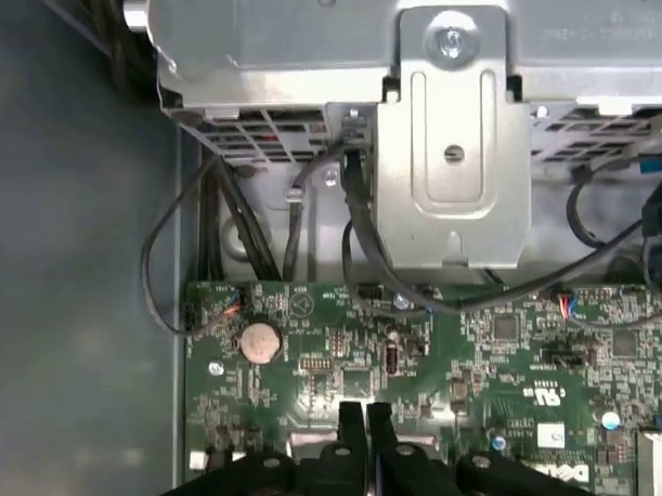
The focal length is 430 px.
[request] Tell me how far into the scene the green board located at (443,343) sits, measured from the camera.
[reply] 0.215 m
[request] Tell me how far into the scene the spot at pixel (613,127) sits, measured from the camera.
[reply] 0.164 m
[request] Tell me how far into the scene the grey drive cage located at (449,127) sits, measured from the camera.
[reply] 0.136 m
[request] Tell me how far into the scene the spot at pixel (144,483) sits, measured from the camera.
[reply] 0.184 m
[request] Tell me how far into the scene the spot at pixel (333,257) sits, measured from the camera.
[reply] 0.233 m
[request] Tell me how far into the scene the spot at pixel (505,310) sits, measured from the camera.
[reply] 0.214 m
